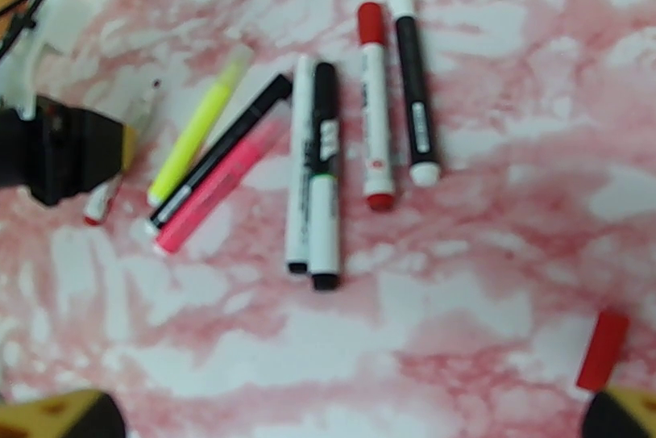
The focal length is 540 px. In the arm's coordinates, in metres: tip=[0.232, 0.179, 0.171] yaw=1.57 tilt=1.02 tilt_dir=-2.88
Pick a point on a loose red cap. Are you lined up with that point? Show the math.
Loose red cap: pixel (602, 349)
Spot straight below the gripper: (501, 427)
Gap right in the image ≈ 0.052 m
Gap up in the image ≈ 0.030 m
Image right, in the arm's axes = (cos(yaw), sin(yaw)) = (cos(1.57), sin(1.57)) = (0.001, 1.000)
Image up, in the arm's axes = (-sin(yaw), cos(yaw)) = (-1.000, 0.001)
Move = gap right × image right + gap up × image up = 0.052 × (0.001, 1.000) + 0.030 × (-1.000, 0.001) = (-0.030, 0.052) m
Goal = tip + move = (0.232, 0.179) + (-0.030, 0.052) = (0.202, 0.231) m
Distance to move = √((-0.030)² + 0.052²) = 0.060 m
Lined up (within 0.02 m)? 0.060 ≥ 0.02, so no
